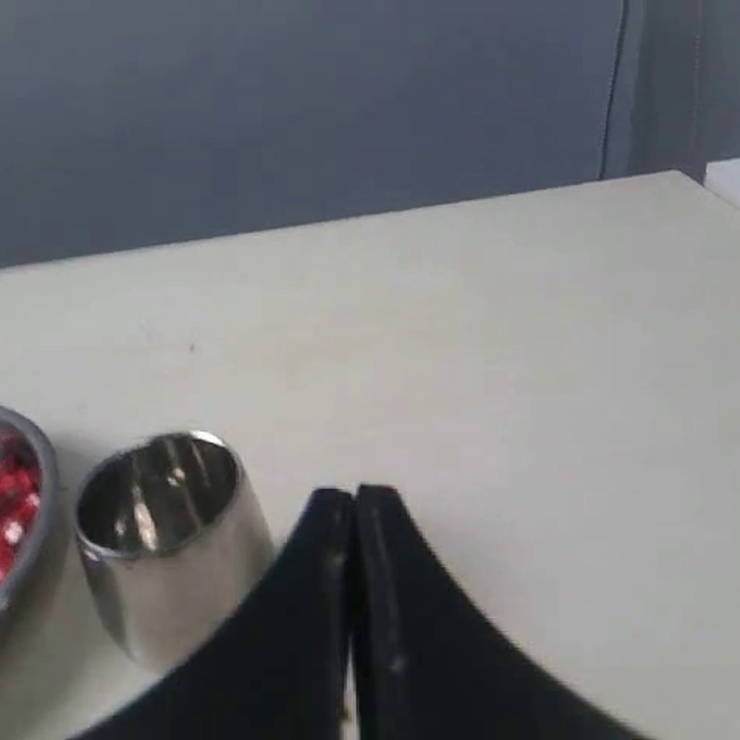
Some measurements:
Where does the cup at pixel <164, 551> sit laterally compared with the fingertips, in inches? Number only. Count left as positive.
2.6
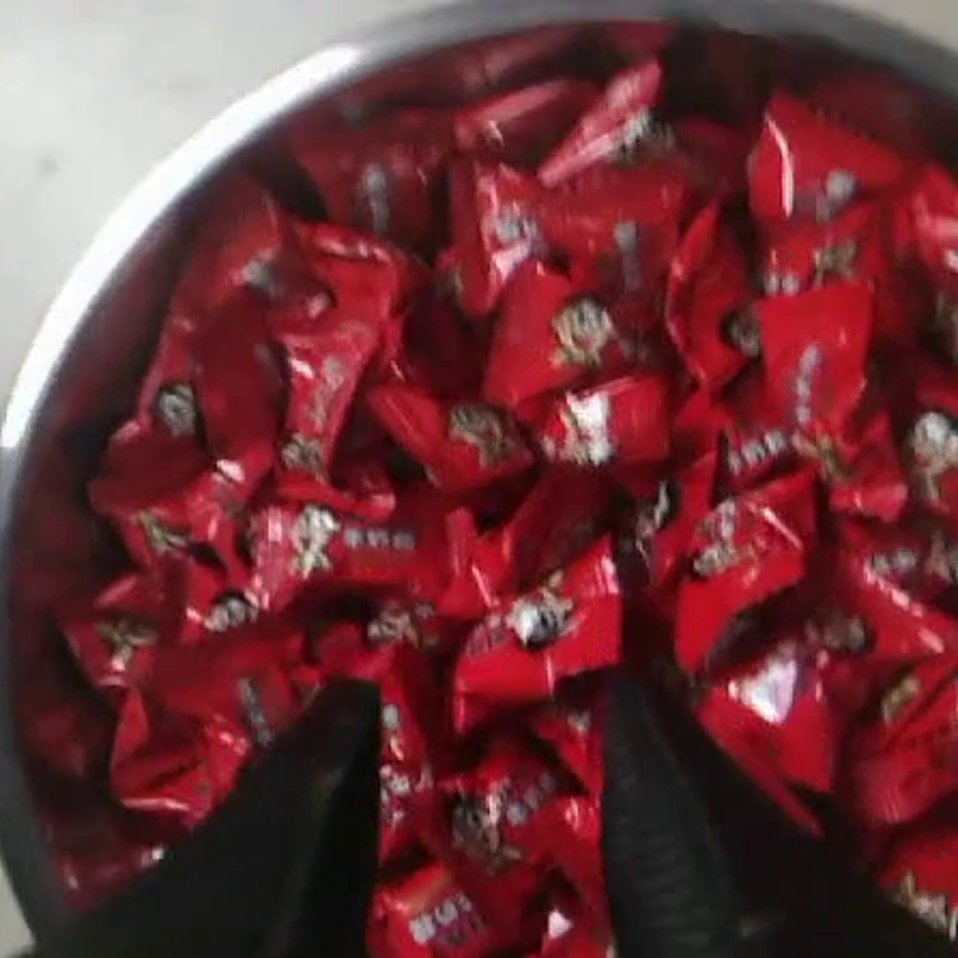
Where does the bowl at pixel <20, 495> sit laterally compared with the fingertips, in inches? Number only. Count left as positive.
3.7
